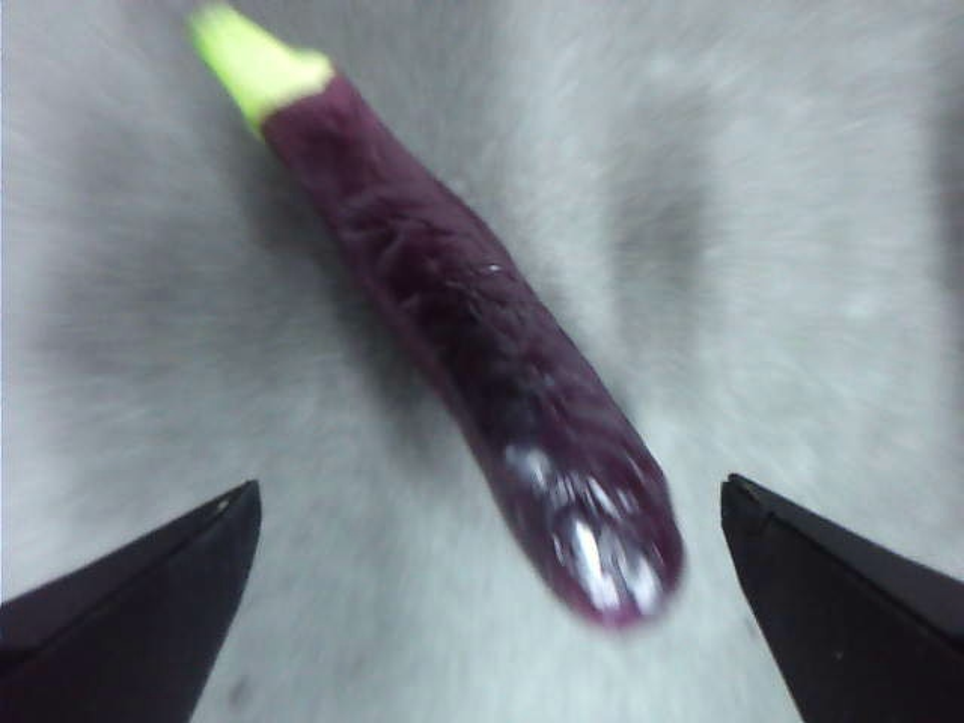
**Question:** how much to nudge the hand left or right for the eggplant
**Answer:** left: 0.6 cm

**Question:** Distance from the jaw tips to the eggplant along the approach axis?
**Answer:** 4.0 cm

